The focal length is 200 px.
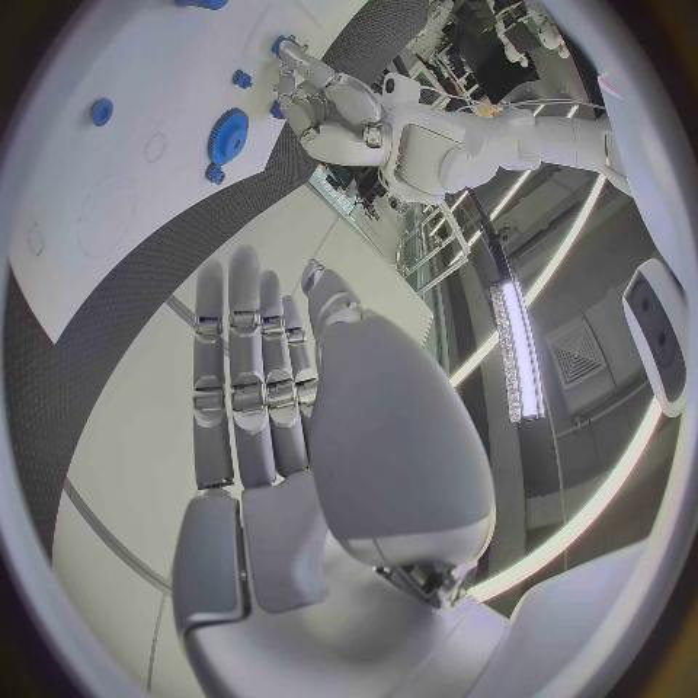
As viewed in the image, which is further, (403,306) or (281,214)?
(403,306)

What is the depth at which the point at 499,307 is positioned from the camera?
0.538 meters

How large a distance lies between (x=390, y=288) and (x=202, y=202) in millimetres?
1271

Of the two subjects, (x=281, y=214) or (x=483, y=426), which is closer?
(x=281, y=214)

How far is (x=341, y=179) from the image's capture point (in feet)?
4.905

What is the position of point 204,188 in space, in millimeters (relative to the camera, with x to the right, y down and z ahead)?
(-179, -167, 187)

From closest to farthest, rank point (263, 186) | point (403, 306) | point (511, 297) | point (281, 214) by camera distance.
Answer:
1. point (263, 186)
2. point (511, 297)
3. point (281, 214)
4. point (403, 306)

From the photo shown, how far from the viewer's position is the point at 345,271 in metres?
1.256

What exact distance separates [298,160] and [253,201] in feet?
0.542

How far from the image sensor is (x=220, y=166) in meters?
0.172

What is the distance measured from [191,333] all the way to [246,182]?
1.924ft

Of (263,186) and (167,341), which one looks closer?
(263,186)

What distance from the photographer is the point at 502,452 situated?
1.592m

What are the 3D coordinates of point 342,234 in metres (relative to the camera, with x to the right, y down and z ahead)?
(0.005, -0.596, 1.211)

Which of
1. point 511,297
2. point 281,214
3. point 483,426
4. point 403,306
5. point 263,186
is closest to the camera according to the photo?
point 263,186

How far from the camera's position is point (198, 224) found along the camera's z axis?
0.232 metres

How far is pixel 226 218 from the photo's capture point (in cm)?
30.6

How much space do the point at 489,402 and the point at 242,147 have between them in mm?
2687

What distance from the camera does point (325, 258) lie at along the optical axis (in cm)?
122.3

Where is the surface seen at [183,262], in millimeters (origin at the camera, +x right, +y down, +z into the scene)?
(-260, -114, 251)

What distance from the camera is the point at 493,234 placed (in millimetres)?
560

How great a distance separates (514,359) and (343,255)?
106.4 centimetres

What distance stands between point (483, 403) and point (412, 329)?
146.6cm
